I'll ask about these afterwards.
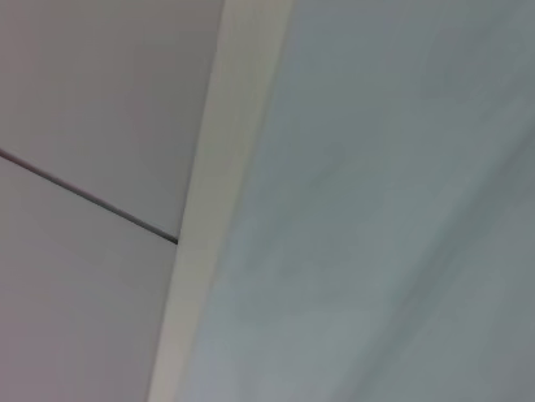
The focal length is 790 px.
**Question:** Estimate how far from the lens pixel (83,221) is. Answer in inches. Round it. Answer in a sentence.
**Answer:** Pixel (83,221) has a depth from the camera of 16 in.

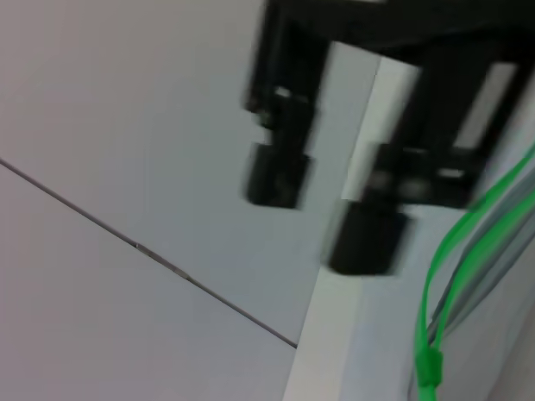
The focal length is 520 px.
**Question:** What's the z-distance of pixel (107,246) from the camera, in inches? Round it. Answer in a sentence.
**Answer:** Pixel (107,246) sits 15 in from the camera.

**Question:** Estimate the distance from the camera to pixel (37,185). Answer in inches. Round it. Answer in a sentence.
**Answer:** The camera depth at pixel (37,185) is 14 in.

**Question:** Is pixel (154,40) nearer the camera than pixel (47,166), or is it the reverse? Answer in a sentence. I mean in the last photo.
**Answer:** Looking at pixel (154,40) and pixel (47,166), the camera sits closer to pixel (47,166).

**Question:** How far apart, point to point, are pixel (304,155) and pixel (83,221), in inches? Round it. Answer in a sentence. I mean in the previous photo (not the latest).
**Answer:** Pixel (304,155) and pixel (83,221) are 5 in apart.

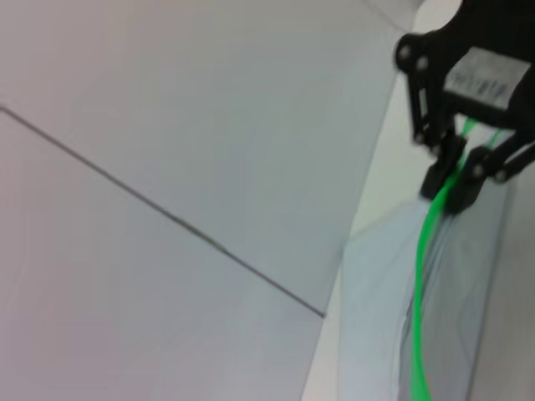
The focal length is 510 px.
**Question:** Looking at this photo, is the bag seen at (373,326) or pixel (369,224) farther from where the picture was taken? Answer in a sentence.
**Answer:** Between the bag seen at (373,326) and pixel (369,224), the more distant from the lens is pixel (369,224).

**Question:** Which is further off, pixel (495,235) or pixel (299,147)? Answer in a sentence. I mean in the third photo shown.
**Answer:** Between pixel (495,235) and pixel (299,147), the more distant from the lens is pixel (299,147).

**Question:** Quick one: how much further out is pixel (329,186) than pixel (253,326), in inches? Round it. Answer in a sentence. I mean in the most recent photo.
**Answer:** Relative to the camera, pixel (329,186) is deeper than pixel (253,326) by 4 in.

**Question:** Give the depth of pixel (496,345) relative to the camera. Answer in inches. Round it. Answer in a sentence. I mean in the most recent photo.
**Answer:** From where the picture was taken, pixel (496,345) is about 13 in away.

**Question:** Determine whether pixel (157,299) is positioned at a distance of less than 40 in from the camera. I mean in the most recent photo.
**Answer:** yep

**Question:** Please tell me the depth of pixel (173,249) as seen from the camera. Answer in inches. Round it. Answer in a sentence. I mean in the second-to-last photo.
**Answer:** The distance between the camera and pixel (173,249) comes out to 16 in.

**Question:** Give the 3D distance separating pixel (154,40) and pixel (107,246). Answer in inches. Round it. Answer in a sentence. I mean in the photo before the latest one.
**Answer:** The distance separating pixel (154,40) and pixel (107,246) is roughly 7 in.

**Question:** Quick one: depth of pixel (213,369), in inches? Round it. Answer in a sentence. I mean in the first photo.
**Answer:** The range from the camera to pixel (213,369) is 16 in.

